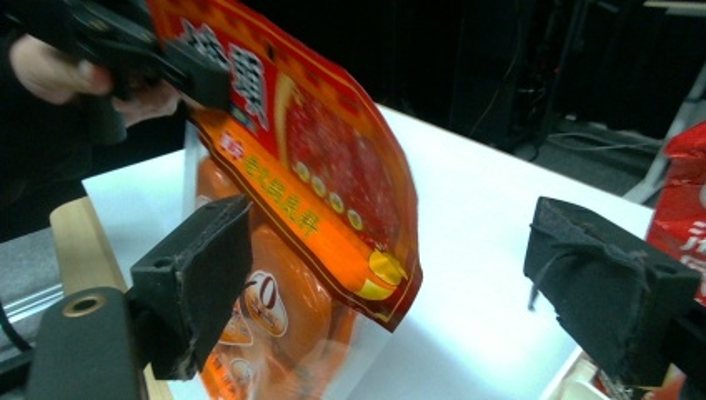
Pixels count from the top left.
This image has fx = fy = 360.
<question>How far does the surface at x=330, y=17 lie from the point of view of this shot?
1) 901 millimetres 2) 1398 millimetres 3) 3366 millimetres 4) 2170 millimetres</question>
<answer>2</answer>
<question>What's the z-distance of the bag seen at x=308, y=157 from the camera?
1) 99 millimetres 2) 157 millimetres 3) 63 millimetres 4) 40 millimetres</question>
<answer>2</answer>
<question>does the camera sit more than 400 millimetres from the surface at x=245, y=124
1) No 2) Yes</question>
<answer>1</answer>
<question>Of the surface at x=164, y=65 and the surface at x=670, y=285, which lies nearer to the camera?
1) the surface at x=670, y=285 2) the surface at x=164, y=65</question>
<answer>1</answer>
<question>Camera-to-surface at x=490, y=347 range?
1) 286 millimetres 2) 161 millimetres</question>
<answer>1</answer>
